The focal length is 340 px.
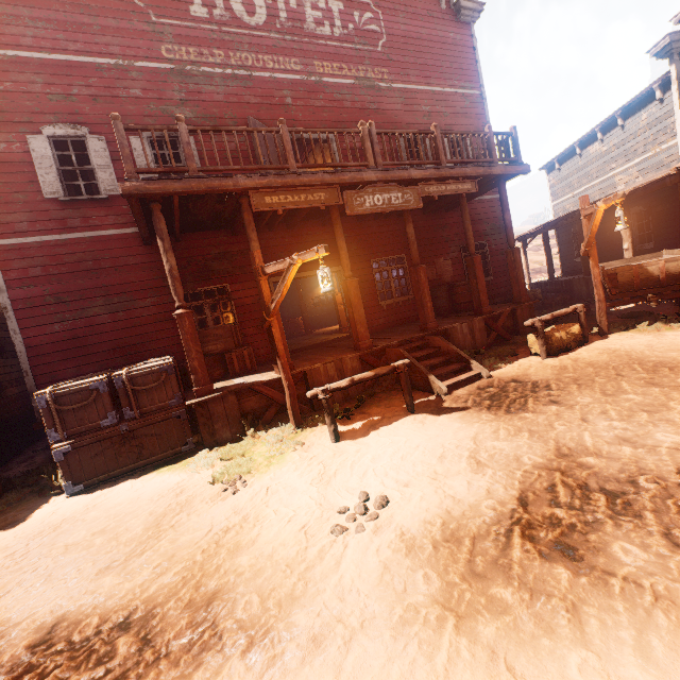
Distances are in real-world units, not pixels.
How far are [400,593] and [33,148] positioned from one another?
10757 mm

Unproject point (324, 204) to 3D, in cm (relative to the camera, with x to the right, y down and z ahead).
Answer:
(-32, -280, 704)

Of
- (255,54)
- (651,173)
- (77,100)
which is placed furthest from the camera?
(651,173)

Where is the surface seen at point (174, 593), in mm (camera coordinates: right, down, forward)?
(-1436, 2202, 2955)

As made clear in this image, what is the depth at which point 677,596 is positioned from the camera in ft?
6.65

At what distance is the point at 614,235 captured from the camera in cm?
1502

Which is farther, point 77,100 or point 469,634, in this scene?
point 77,100

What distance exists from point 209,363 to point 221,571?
5442 millimetres

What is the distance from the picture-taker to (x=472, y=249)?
9.47 metres

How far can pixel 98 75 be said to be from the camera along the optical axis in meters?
8.09

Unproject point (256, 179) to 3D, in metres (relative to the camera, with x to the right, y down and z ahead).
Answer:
(-1.58, -3.04, 6.42)

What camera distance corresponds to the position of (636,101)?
12.5 m

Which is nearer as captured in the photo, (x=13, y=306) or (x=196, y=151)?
(x=13, y=306)

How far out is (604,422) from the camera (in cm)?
421

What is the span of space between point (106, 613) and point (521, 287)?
11.1 m

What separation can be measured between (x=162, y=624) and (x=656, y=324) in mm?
10677

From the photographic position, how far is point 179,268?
28.9 ft

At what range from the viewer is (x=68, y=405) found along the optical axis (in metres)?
5.75

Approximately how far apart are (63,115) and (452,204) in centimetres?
1126

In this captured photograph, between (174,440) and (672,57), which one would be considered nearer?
(174,440)

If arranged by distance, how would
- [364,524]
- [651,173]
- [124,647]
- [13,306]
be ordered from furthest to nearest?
[651,173]
[13,306]
[364,524]
[124,647]

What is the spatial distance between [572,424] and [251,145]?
33.0 ft

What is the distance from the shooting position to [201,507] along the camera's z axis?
4320 millimetres
